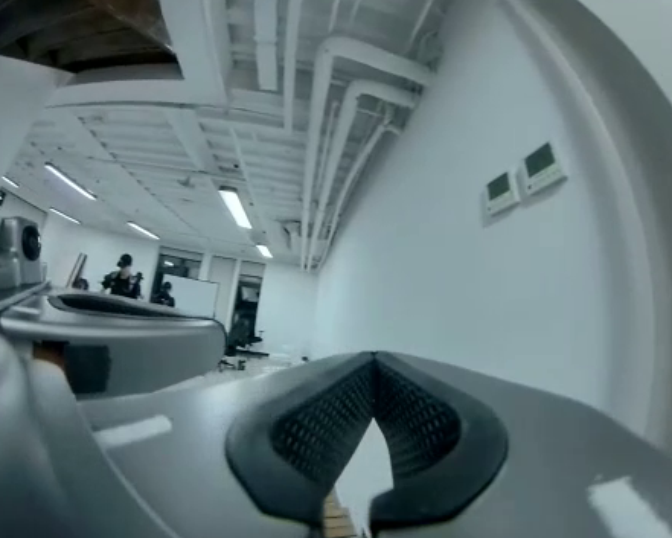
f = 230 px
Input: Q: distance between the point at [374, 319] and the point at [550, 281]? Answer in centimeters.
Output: 89.0 cm
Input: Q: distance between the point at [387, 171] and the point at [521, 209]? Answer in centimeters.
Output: 100.5 cm
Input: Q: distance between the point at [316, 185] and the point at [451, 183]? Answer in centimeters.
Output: 147.8 cm
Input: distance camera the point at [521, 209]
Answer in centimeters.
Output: 32.6 cm
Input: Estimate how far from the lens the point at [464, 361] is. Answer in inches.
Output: 17.7 in
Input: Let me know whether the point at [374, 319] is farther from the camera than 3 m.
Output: no
